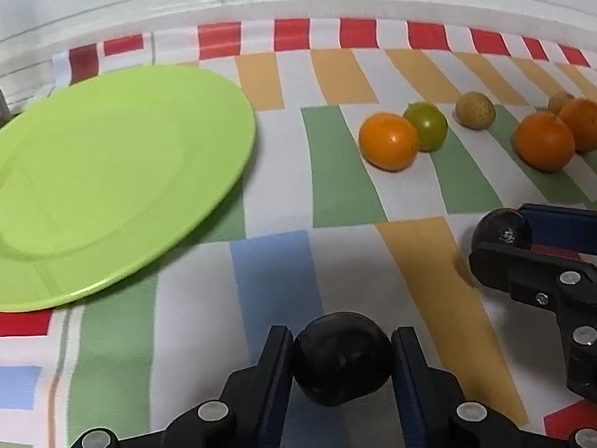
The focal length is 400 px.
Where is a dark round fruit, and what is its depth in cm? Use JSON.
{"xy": [340, 356], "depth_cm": 10.6}
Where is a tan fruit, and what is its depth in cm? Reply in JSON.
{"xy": [473, 108], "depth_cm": 24.5}
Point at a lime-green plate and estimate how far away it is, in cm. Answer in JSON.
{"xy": [114, 167], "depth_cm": 20.6}
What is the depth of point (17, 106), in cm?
28.0
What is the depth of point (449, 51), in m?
0.357
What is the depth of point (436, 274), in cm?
17.4
